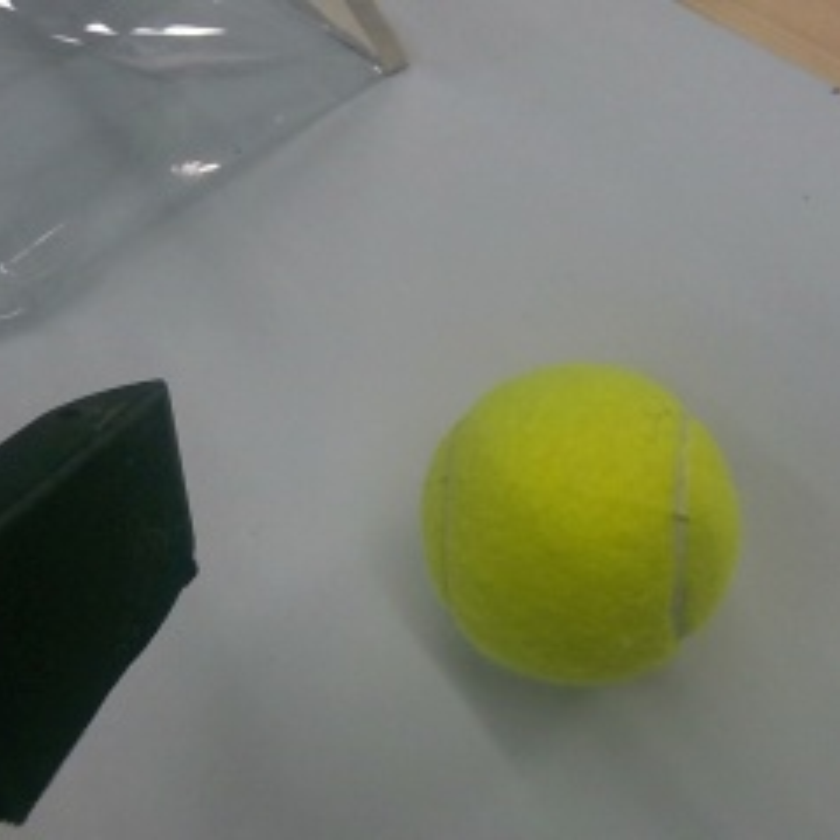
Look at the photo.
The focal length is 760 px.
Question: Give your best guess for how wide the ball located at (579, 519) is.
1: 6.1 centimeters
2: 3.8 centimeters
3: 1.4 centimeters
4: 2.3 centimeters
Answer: 1

